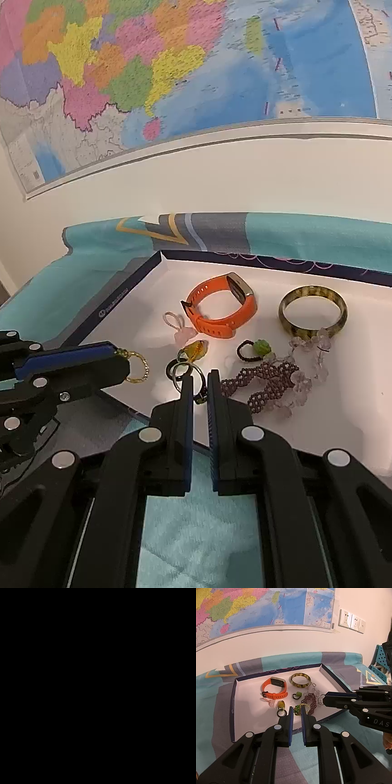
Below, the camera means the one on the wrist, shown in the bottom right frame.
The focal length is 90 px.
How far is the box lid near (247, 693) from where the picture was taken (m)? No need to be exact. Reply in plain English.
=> From where the picture was taken, the box lid near (247, 693) is about 0.23 m away.
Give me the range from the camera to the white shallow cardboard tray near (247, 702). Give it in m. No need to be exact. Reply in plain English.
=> The camera sees the white shallow cardboard tray near (247, 702) at a depth of 0.21 m.
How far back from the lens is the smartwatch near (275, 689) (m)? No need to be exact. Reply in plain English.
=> From where the picture was taken, the smartwatch near (275, 689) is about 0.25 m away.
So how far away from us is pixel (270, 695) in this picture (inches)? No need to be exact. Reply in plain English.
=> Pixel (270, 695) lies at roughly 9 in from the camera.
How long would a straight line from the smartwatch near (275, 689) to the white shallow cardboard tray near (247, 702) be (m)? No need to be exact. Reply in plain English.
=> The straight-line distance between the smartwatch near (275, 689) and the white shallow cardboard tray near (247, 702) is 0.08 m.
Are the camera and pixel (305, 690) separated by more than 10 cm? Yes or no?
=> Yes
